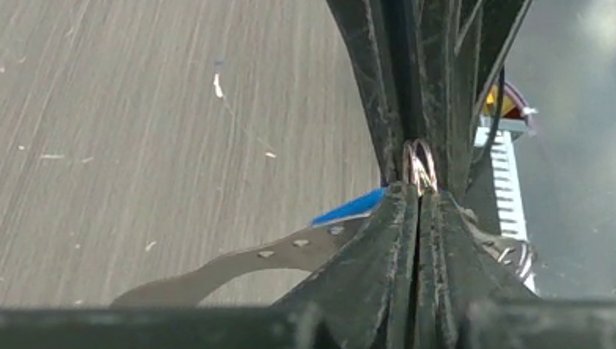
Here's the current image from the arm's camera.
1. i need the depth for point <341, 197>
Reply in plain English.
586 mm.
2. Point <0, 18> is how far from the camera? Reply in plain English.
Close to 665 mm.
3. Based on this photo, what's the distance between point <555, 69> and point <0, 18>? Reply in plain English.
My estimate is 550 mm.
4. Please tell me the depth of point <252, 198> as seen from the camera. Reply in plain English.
The camera is 577 mm from point <252, 198>.
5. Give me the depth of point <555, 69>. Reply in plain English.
The depth is 704 mm.
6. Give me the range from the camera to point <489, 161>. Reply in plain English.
The depth is 622 mm.
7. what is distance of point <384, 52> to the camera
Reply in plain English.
About 159 mm from the camera.
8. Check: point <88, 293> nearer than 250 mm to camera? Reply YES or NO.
NO.
